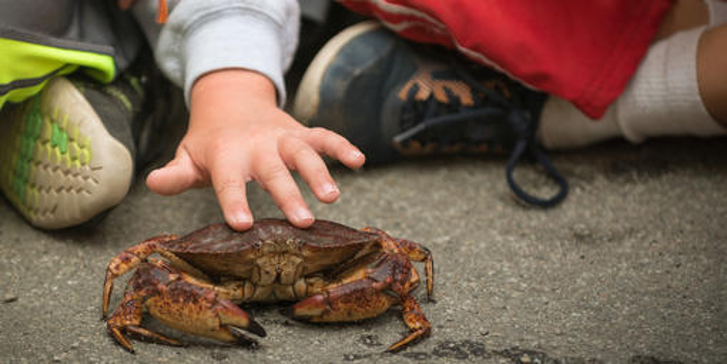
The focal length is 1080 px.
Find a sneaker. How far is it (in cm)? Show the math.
Position in the image: (421, 104)
Edge pixels: (307, 70), (563, 179)
Span in pixels = √((563 - 307)² + (179 - 70)²) = 278 px
Real span ≈ 17.5 cm
Distance from the camera = focal length · real span / span in pixels = 1080 · 17.5 / 278 = 68.0 cm
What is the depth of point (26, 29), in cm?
57.6
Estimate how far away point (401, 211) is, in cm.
65.0
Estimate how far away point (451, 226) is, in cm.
63.0
